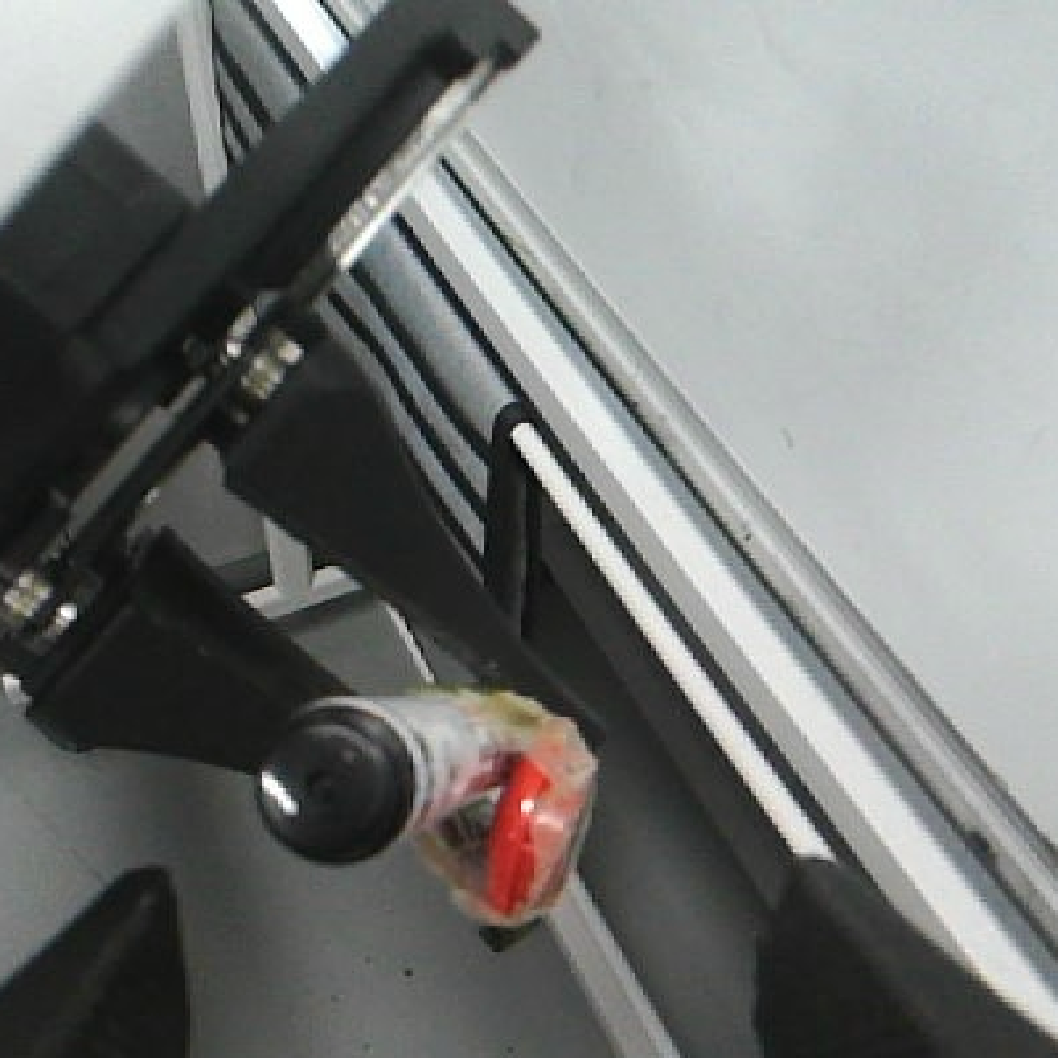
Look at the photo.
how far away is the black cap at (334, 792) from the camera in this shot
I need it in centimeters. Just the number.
11.3
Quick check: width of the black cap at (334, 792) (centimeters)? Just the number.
1.3
